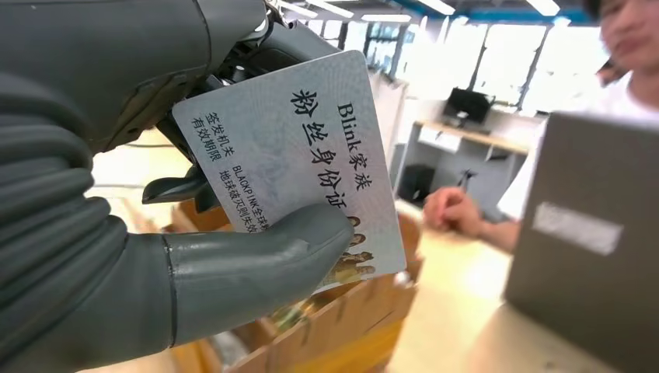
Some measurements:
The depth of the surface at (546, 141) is 12 in.
